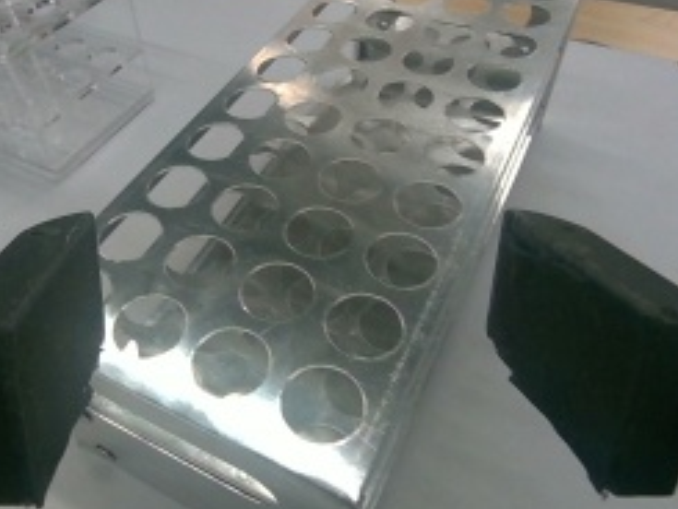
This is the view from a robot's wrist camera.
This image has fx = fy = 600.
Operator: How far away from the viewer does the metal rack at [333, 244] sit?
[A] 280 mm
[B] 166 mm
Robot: B
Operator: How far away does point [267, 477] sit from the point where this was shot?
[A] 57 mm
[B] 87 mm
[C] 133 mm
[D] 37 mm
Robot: C
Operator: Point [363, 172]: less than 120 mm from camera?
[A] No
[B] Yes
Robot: A
